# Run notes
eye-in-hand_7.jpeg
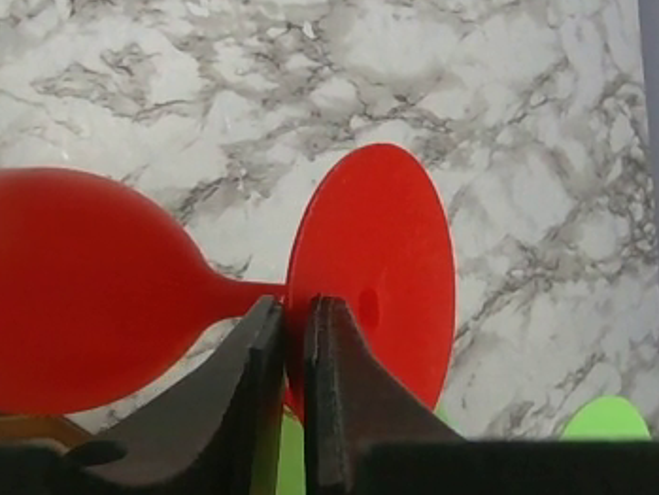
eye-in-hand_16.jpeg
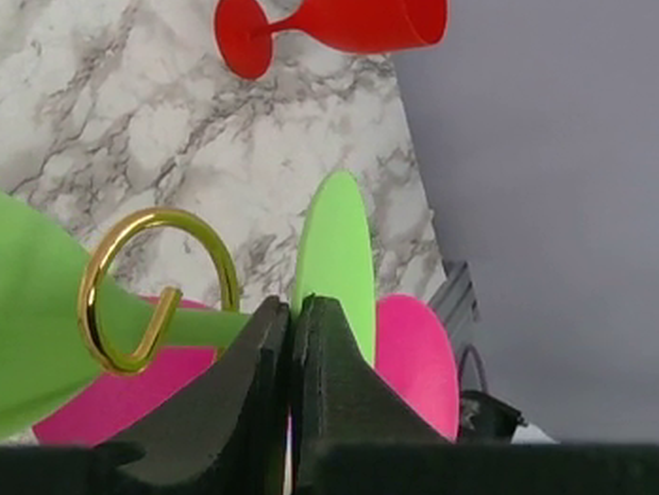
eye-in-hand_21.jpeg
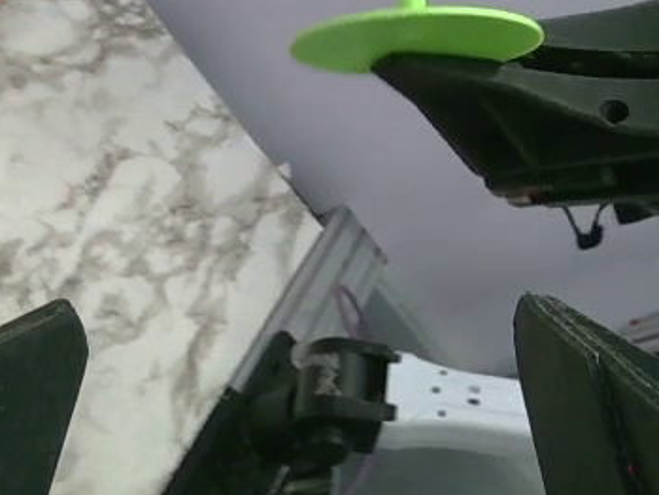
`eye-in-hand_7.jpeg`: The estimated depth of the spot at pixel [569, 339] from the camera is 0.737 m.
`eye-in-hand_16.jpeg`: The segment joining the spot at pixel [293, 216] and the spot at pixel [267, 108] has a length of 0.099 m.
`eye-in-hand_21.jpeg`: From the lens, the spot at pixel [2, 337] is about 0.118 m away.
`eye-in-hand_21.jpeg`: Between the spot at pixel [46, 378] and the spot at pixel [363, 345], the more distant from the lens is the spot at pixel [363, 345].
